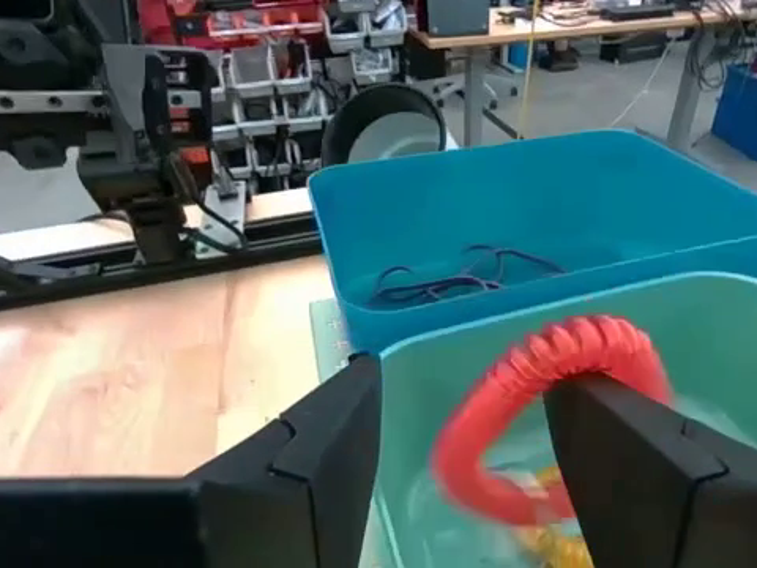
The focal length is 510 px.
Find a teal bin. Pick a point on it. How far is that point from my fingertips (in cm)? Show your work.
Where the fingertips would meet: at (462, 373), depth ≈ 10.9 cm
Teal bin: at (593, 199), depth ≈ 29.4 cm
Forward = object depth − fingertip depth = 29.4 − 10.9 = 18.5 cm
Right of the fingertips ≈ 9.4 cm
Down from the fingertips ≈ -6.9 cm
Total distance = √(forward² + right² + down²) = √(18.5² + 9.4² + (-6.9)²) = 21.9 cm
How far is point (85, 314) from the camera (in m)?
0.512
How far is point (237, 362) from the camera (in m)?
0.445
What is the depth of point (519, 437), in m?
0.189
